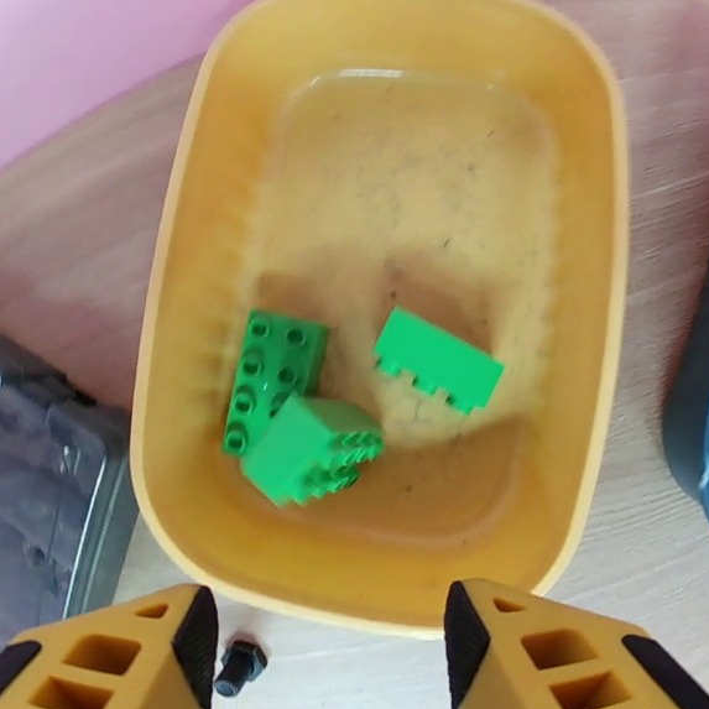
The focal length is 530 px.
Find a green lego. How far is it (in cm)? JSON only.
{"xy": [442, 361], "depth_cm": 19.3}
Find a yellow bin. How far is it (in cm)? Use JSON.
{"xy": [397, 141], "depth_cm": 22.7}
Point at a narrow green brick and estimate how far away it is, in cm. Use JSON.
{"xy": [314, 444], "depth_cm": 18.3}
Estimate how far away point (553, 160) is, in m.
0.209
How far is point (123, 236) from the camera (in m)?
0.256
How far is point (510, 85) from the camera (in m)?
0.209
